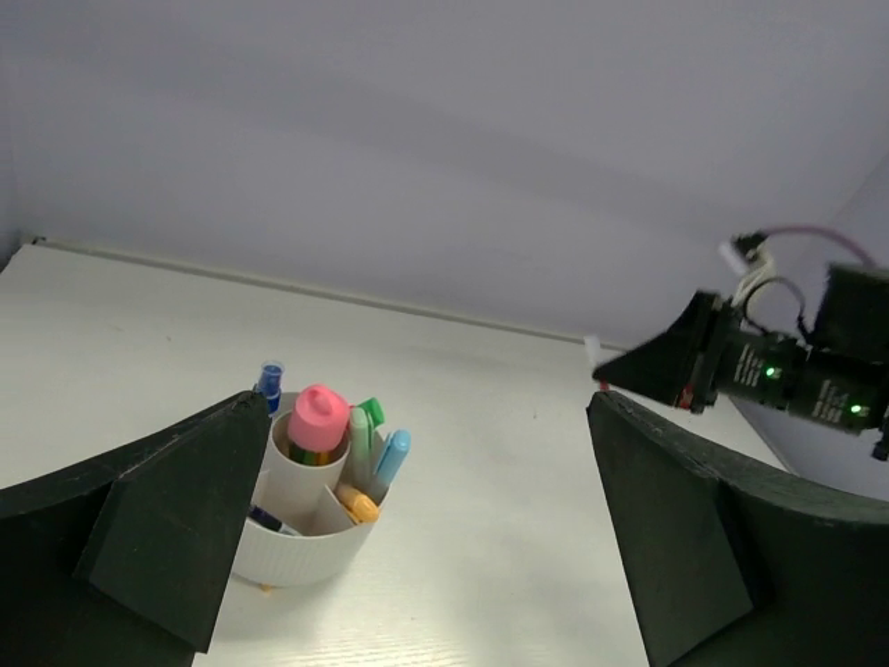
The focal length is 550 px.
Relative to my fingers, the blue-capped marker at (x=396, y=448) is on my left.
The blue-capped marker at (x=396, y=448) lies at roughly 0.416 m from the camera.
